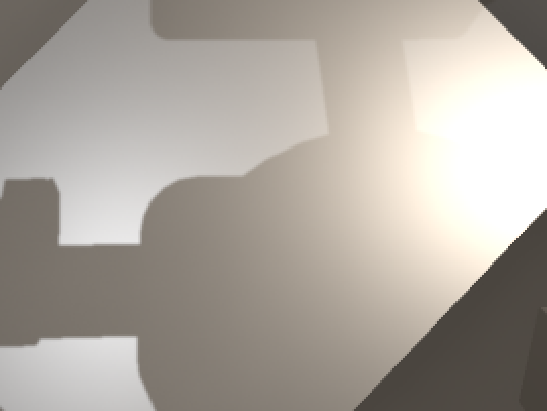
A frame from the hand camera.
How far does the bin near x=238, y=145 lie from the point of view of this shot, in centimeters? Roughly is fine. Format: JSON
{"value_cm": 15}
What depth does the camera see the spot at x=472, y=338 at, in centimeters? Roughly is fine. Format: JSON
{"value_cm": 14}
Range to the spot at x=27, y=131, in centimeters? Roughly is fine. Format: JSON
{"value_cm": 14}
